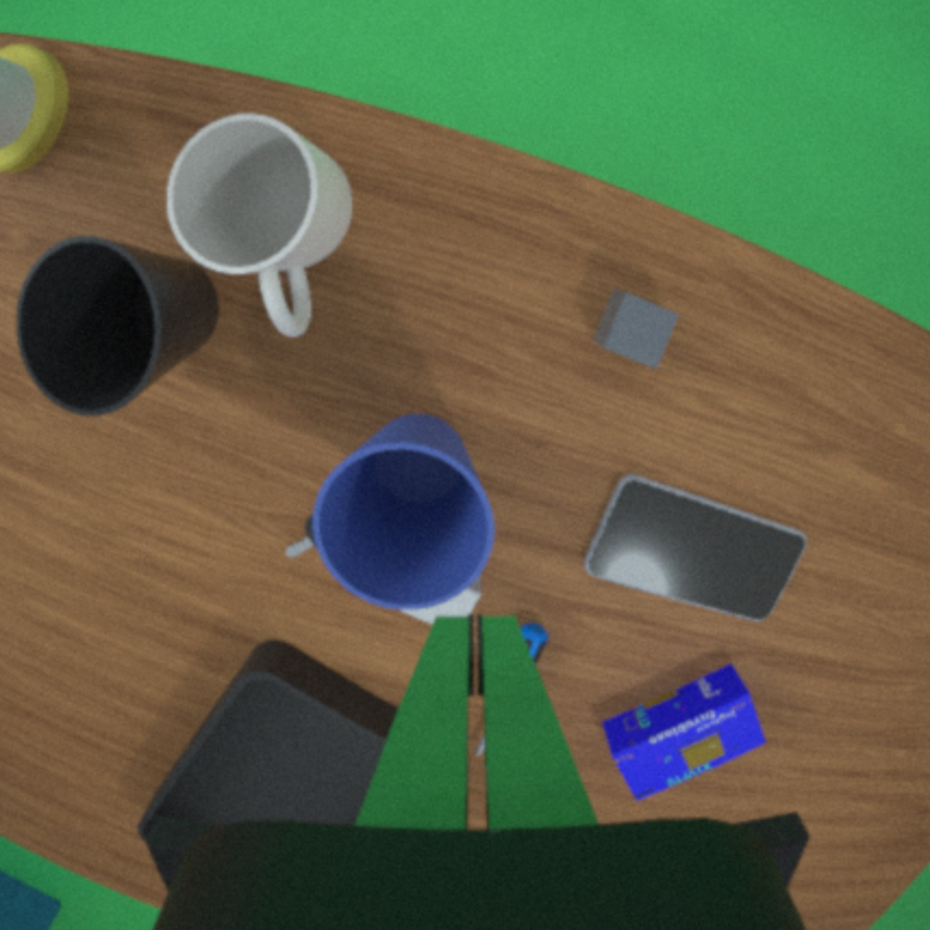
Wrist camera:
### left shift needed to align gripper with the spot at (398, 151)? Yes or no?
yes

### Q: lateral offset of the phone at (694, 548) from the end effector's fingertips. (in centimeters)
right by 14.6

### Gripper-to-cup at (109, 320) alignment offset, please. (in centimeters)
left by 22.0; up by 5.8

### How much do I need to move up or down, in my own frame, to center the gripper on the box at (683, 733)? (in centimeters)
down by 23.4

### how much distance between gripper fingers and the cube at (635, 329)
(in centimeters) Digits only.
25.4

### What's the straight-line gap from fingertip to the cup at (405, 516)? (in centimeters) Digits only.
25.6

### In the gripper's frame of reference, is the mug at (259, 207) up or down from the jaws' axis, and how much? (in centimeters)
up by 12.0

